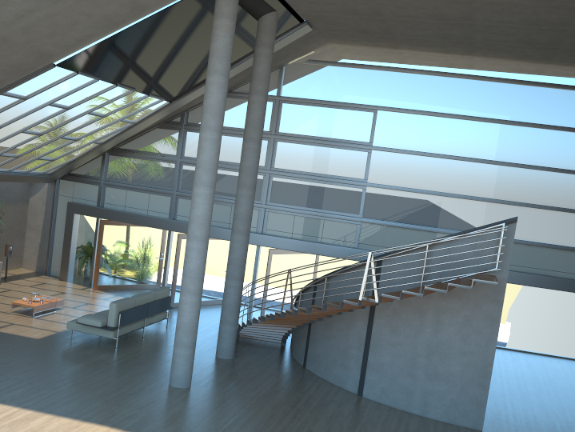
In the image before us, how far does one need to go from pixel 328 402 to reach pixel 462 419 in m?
2.27

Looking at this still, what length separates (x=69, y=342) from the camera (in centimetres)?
1381

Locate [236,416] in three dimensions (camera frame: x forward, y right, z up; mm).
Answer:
(10986, -800, -3135)

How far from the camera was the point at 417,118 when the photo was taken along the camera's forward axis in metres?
17.3

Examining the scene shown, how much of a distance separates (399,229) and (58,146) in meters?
8.66

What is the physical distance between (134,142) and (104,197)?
5.93 feet

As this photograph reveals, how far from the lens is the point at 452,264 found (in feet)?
39.9

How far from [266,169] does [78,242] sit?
7627 millimetres

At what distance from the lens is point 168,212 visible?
1893 cm

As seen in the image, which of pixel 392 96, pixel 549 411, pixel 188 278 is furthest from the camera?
pixel 392 96

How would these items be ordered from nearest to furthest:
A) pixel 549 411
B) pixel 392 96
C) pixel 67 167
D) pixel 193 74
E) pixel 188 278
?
pixel 188 278 → pixel 549 411 → pixel 193 74 → pixel 392 96 → pixel 67 167

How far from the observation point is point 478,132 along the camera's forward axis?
17182 mm

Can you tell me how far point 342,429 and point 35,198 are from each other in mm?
13477

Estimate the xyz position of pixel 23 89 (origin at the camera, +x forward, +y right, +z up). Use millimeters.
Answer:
(12934, -4882, 2348)

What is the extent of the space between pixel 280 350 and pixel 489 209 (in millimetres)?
6101

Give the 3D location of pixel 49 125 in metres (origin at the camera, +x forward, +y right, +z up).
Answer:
(15.55, -5.28, 2.02)

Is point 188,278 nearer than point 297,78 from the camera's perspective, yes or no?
Yes

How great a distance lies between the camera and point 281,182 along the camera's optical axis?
18.0 metres

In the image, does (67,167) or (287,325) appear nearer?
(287,325)

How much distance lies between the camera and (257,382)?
12969 millimetres

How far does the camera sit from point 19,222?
20.7 meters

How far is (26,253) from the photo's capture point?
69.0 feet

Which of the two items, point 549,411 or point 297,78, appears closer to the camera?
point 549,411
